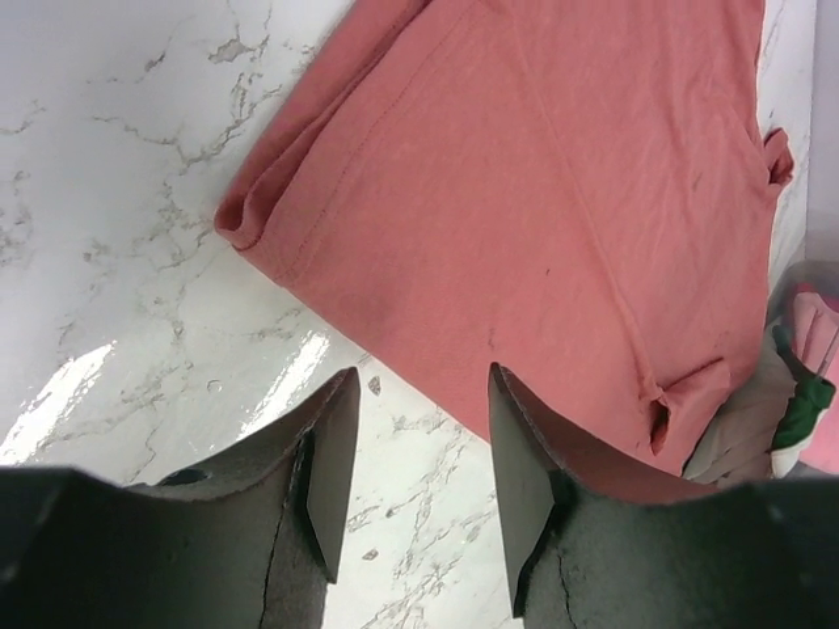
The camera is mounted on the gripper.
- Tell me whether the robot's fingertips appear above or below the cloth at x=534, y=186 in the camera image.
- Below.
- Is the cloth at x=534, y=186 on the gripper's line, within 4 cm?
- Nope.
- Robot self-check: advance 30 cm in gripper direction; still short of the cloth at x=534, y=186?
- Nope.
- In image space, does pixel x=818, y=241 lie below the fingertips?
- Nope.
